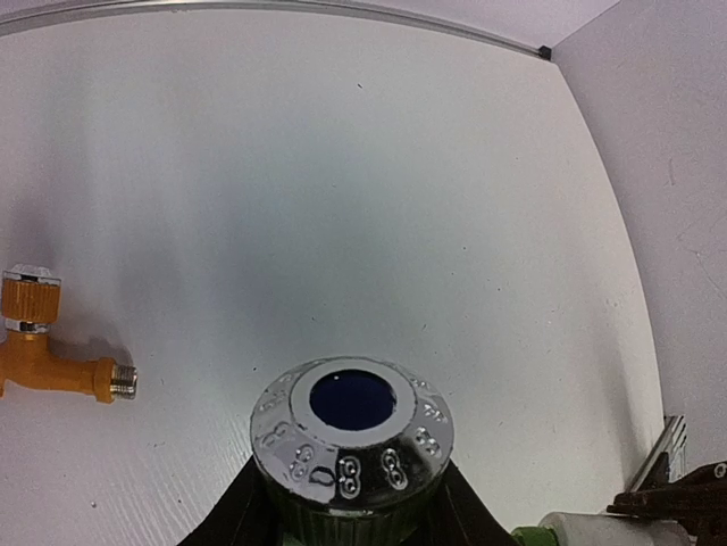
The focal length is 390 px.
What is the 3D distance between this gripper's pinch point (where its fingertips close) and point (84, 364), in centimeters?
17.8

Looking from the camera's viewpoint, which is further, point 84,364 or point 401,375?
point 84,364

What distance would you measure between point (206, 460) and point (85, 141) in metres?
0.234

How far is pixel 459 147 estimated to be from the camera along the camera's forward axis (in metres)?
0.383

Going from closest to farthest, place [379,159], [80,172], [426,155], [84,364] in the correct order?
[84,364] → [80,172] → [379,159] → [426,155]

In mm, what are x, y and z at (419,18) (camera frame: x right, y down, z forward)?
(88, -331, 442)

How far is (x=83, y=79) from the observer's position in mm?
225

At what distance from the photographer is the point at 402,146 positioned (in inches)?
13.65

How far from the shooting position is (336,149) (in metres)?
0.313

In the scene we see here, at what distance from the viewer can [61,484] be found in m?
0.168

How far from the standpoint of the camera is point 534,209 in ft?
1.387

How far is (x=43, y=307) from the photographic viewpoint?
168 mm

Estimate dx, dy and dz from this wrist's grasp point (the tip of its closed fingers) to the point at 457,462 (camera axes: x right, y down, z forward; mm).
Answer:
(89, 118, 205)

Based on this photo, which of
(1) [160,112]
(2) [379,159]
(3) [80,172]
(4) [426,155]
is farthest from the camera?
(4) [426,155]

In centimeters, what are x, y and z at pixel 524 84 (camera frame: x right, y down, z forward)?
(25.1, -26.8, 49.1)

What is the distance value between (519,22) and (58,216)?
0.660 meters

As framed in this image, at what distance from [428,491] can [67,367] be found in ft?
0.695

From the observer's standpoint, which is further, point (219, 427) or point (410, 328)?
point (410, 328)

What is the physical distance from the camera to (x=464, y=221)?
361mm

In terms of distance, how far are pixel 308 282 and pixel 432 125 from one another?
0.215m

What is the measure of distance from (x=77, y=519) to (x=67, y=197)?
0.212 meters

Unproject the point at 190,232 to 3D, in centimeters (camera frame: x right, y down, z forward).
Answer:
(-11.0, -2.3, 24.5)

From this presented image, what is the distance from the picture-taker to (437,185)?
355mm

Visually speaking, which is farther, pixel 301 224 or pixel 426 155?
pixel 426 155

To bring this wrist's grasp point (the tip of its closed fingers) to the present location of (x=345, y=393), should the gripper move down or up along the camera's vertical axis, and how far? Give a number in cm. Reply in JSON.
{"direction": "up", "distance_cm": 2.8}

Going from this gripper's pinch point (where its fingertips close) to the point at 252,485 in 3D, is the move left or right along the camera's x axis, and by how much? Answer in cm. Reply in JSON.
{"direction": "left", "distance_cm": 2.2}
